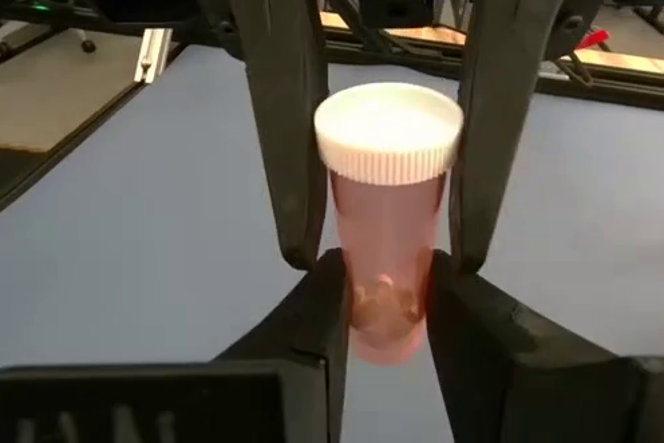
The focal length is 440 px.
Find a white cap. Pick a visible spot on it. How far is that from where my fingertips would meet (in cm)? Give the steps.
Where the fingertips would meet: pixel (397, 274), depth ≈ 10.9 cm
White cap: pixel (388, 123), depth ≈ 7.1 cm
Forward = object depth - fingertip depth = 7.1 - 10.9 = -3.8 cm
Right of the fingertips ≈ -0.5 cm
Down from the fingertips ≈ -3.1 cm
Straight-line distance = √(forward² + right² + down²) = √((-3.8)² + (-0.5)² + (-3.1)²) = 4.9 cm
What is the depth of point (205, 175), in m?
0.331
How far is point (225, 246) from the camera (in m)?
0.277
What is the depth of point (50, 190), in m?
0.301
